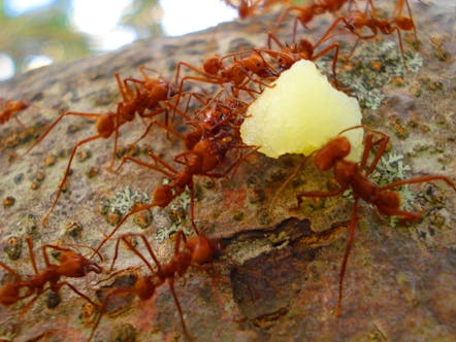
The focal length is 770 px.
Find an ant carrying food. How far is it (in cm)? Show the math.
Location: (363, 184)
Endpoints: (340, 312), (359, 127)
Span in the image = √((359 - 340)² + (312 - 127)²) = 186 px
Physical span ≈ 1.3 cm
Depth = focal length · physical span / span in the image = 770 · 1.3 / 186 = 5.4 cm
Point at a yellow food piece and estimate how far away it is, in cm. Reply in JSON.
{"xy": [301, 114], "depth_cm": 5.5}
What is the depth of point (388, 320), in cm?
4.8
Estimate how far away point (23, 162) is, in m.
0.065
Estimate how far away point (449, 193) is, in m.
0.053
